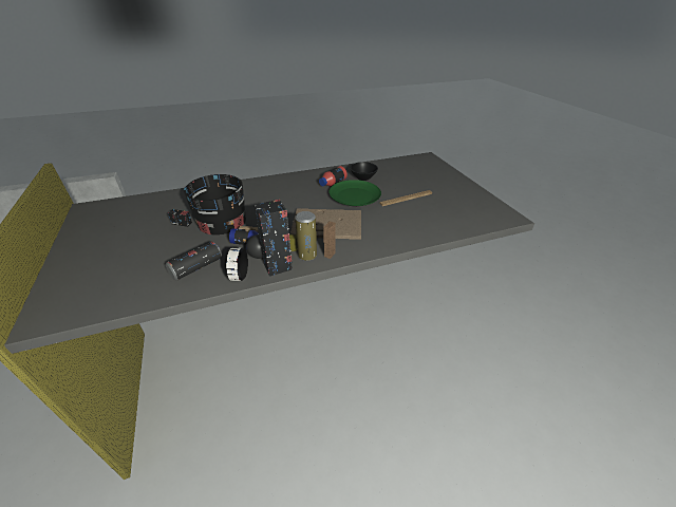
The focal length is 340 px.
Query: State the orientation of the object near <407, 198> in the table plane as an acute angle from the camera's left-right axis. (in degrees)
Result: About 25°.
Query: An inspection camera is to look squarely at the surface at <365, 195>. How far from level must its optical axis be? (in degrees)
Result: About 88°.
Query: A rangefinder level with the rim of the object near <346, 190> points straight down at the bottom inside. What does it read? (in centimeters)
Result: About 1.7 cm.
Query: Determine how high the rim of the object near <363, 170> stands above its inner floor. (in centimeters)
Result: About 3.5 cm.
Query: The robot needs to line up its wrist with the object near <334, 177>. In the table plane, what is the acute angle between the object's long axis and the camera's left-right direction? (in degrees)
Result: About 48°.
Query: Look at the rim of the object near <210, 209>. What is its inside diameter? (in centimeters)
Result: About 16.0 cm.
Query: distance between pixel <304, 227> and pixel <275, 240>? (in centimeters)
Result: About 8.6 cm.
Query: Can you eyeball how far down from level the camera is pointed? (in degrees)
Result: About 39°.
